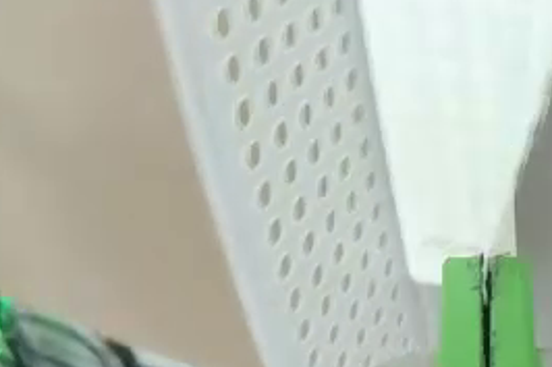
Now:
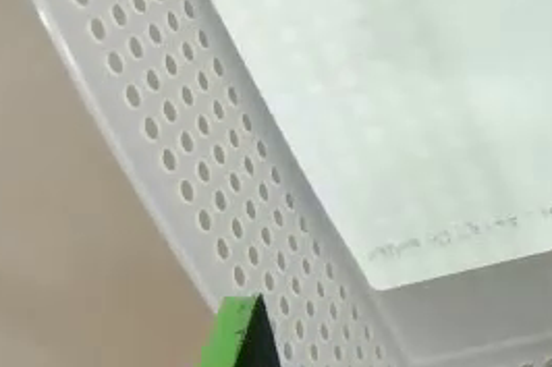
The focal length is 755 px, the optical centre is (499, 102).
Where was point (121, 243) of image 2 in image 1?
[158, 120]
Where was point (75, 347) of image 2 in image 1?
[77, 206]
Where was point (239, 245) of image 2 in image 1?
[290, 191]
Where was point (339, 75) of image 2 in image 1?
[478, 24]
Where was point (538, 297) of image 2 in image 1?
out of view
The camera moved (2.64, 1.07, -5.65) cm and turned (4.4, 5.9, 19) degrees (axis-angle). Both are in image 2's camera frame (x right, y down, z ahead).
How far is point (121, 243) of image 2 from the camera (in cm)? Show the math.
Match in image 1: (158, 120)
Lens distortion: too large to triangulate
Depth by eye ~ 32.4 cm
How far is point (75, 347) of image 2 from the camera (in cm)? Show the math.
Match in image 1: (77, 206)
Lens distortion: too large to triangulate
Depth by eye ~ 36.3 cm
